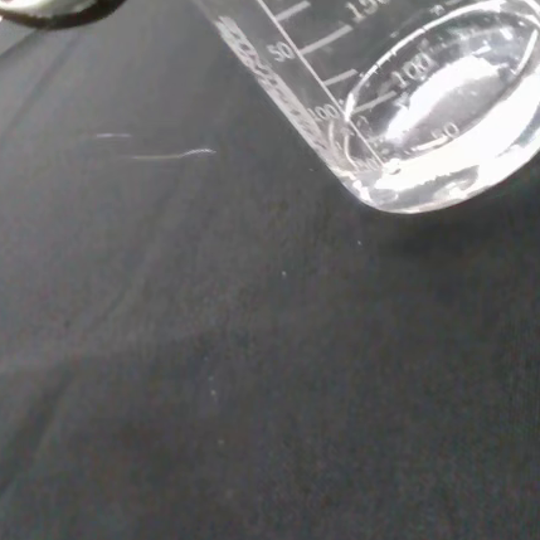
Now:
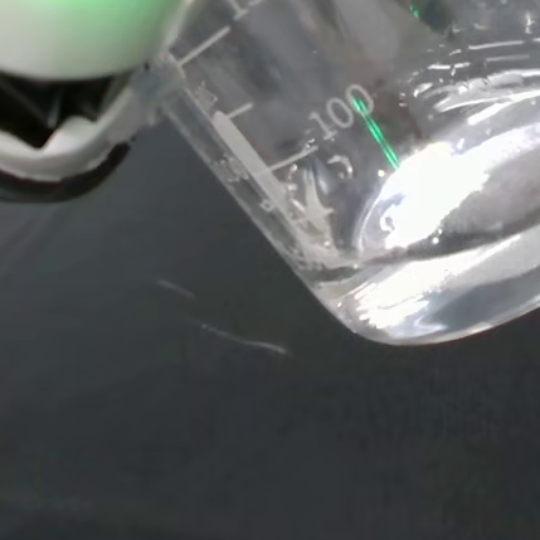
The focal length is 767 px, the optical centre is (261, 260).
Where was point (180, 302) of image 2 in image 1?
[116, 146]
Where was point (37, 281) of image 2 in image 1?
out of view
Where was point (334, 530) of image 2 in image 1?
[250, 299]
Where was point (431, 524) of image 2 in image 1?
[351, 257]
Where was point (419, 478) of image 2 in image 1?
[341, 217]
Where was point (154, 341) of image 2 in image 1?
[90, 190]
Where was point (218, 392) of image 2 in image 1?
[145, 212]
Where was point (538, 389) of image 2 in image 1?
hidden
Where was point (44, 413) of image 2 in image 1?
out of view
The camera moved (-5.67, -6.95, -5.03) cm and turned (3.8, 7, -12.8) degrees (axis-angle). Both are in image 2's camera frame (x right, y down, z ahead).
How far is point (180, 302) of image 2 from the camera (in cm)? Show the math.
In image 1: (116, 146)
Lens distortion: small
Corrected for the turn = (116, 146) rotated by (-3.8, -7, 12.8) degrees = (43, 154)
Shift in y = 154 - 302 = -148 px
Pixels from centre = 154 - 260 = -106 px
Depth = (focal length · move down - pixels from centre · move ahead) / shift = (767 · (-6.95) - (-106) · (-5.03)) / (-148) = (-5330.65 - 533.18) / (-148) = -5863.83 / (-148) = 39.6 cm
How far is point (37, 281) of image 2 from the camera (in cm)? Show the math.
In image 1: out of view, so can't triangulate
Estimated depth ≈ 47.7 cm
